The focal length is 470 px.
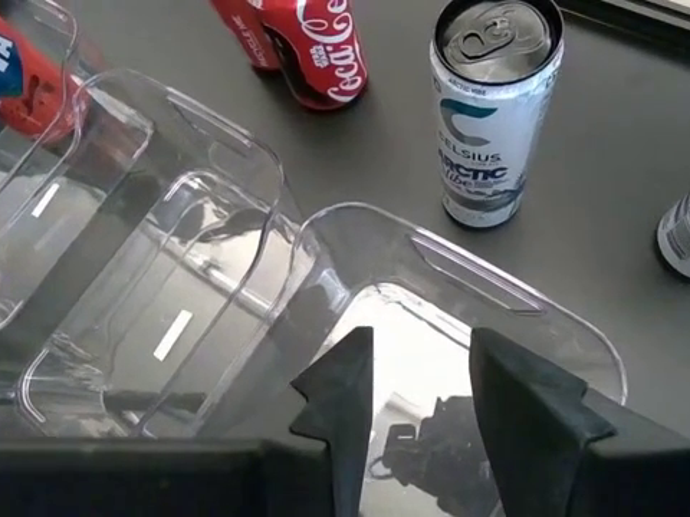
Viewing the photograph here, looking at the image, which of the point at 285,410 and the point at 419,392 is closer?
the point at 285,410

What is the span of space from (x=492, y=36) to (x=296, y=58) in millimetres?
175

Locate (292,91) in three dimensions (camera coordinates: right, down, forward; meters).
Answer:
(-0.043, -0.138, 0.380)

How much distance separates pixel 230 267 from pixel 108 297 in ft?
0.338

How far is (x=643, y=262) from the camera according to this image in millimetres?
286

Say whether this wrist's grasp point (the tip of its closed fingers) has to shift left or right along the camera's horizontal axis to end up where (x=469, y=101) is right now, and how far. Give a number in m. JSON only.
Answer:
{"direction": "right", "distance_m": 0.035}

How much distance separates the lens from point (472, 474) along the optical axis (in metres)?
0.269

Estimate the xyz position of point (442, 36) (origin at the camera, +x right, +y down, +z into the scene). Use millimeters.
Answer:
(43, -97, 196)

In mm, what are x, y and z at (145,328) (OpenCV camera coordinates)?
(-150, 53, 356)

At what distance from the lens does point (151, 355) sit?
13.65 inches

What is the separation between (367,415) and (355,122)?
12.69 inches

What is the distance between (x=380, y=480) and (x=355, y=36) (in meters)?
0.309

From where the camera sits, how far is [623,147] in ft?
1.030

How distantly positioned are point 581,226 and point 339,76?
0.687 feet

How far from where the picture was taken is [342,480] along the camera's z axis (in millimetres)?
63

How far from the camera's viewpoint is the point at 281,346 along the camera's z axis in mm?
325

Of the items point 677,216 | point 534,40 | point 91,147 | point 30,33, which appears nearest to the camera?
point 534,40

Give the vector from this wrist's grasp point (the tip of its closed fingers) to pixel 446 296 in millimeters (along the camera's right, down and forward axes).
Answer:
(51, 7, 199)

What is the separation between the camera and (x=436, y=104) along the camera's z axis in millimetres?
221

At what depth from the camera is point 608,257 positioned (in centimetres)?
29.2

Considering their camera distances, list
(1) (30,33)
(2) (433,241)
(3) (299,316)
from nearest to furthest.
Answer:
(2) (433,241) → (3) (299,316) → (1) (30,33)

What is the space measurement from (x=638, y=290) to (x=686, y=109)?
0.145 m

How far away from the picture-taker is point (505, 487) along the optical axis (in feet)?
0.261

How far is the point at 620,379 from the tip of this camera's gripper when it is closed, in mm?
122

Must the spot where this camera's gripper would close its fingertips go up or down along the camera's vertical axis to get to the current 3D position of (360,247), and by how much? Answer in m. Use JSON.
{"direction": "up", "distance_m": 0.026}

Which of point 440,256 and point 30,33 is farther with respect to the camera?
point 30,33

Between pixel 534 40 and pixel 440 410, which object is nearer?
pixel 534 40
